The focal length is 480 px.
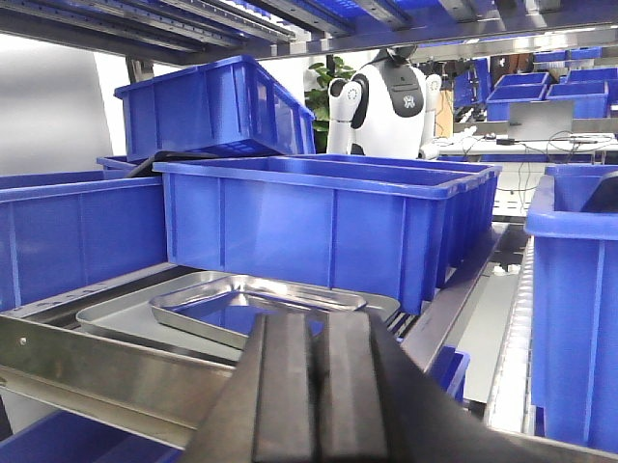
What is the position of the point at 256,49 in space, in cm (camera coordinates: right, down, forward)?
(-14.8, -48.2, 138.3)

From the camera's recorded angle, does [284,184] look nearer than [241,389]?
No

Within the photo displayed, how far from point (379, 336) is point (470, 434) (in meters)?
0.034

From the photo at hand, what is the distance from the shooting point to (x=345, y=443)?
0.240ft

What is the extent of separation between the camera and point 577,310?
0.322 metres

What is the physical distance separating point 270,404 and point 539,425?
0.356 metres

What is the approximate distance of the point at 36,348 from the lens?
545 millimetres

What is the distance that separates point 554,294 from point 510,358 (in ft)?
0.627

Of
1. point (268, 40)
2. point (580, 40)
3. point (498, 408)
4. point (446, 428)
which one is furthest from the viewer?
point (268, 40)

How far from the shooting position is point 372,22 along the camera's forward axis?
1.236 meters

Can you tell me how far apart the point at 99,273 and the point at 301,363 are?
2.319ft

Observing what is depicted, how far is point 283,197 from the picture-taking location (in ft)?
2.255

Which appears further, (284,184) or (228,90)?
(228,90)

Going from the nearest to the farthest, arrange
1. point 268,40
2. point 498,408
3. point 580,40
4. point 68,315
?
1. point 498,408
2. point 68,315
3. point 580,40
4. point 268,40

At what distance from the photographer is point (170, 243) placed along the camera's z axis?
81.0cm

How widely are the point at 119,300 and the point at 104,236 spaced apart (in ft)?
0.451

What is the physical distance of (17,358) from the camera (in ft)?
1.837

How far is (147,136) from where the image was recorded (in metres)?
1.182

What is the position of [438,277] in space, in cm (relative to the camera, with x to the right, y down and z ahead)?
(17.9, 8.4, 64.9)

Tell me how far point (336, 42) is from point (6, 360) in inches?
41.66

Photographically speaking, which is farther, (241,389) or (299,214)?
(299,214)

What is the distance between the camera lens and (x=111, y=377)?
0.494 metres

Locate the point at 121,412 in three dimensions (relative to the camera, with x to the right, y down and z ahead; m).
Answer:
(-0.193, 0.205, 0.498)
